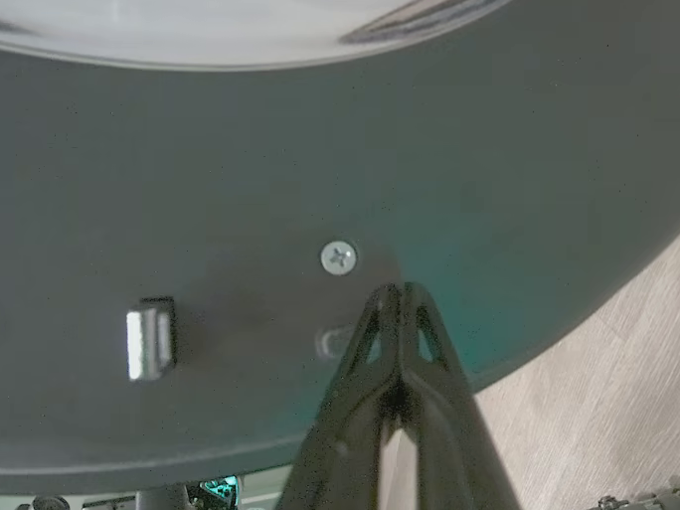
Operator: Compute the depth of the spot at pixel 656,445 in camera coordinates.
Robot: 22.2 in.
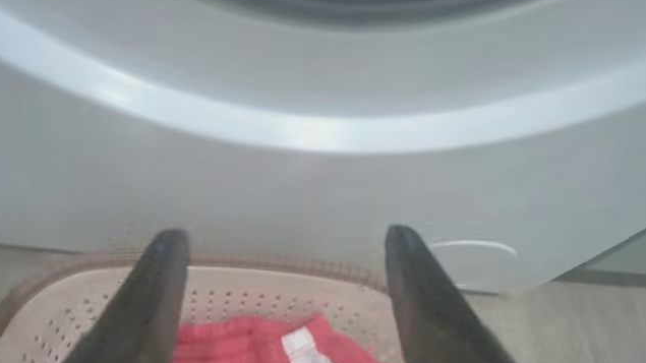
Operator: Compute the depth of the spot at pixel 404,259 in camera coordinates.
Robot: 3.7 in.
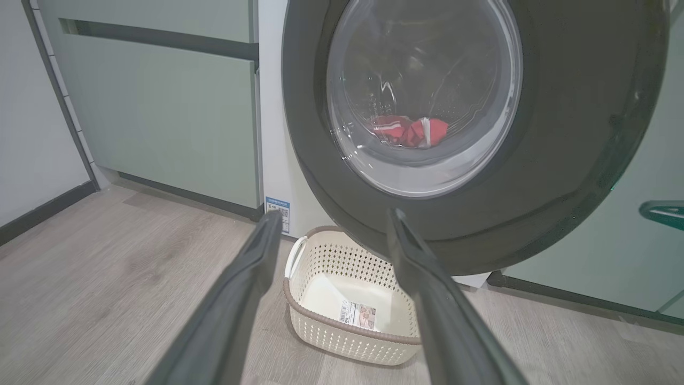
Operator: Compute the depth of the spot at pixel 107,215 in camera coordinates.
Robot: 31.4 in.
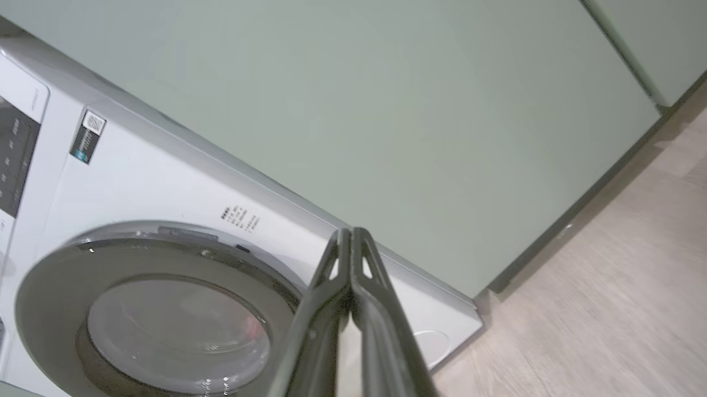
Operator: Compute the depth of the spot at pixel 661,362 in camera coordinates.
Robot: 15.4 in.
